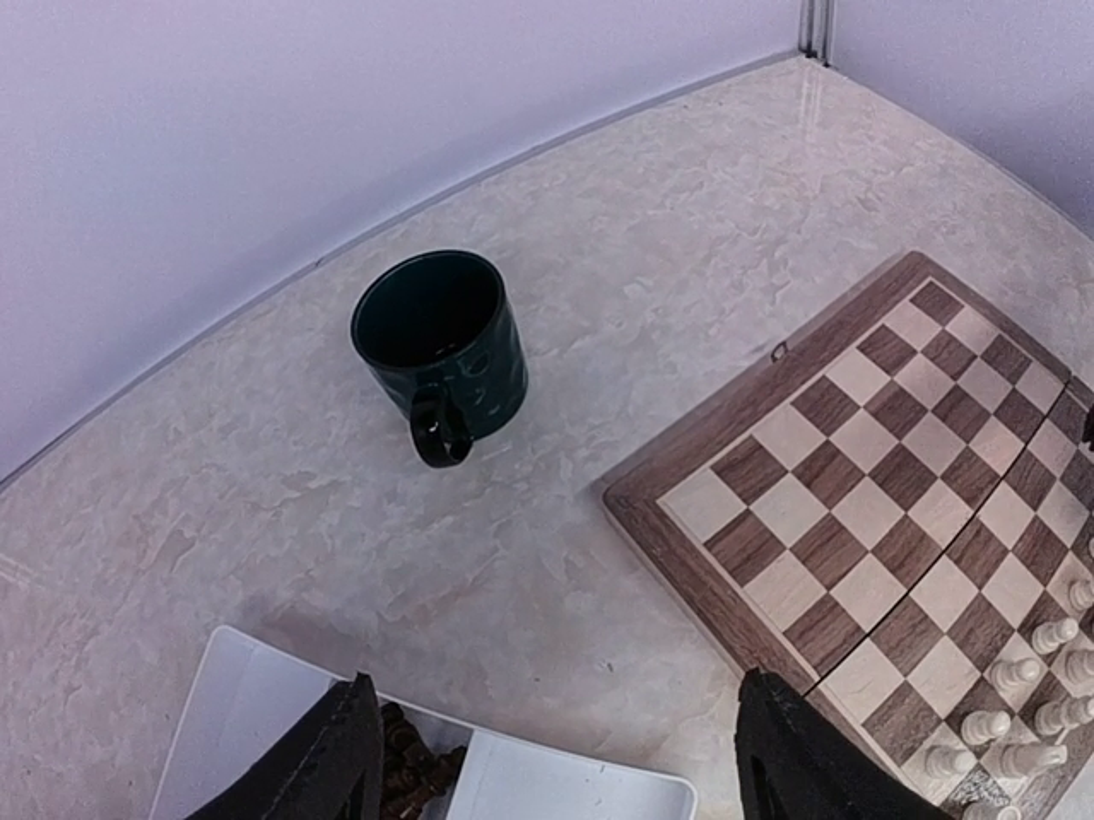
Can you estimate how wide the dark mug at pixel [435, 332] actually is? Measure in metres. Just about 0.079 metres.
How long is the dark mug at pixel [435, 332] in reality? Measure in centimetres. I make the dark mug at pixel [435, 332] about 11.3 centimetres.
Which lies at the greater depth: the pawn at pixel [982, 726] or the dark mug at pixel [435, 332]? The dark mug is more distant.
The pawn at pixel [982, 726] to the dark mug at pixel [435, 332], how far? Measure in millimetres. About 376 millimetres.
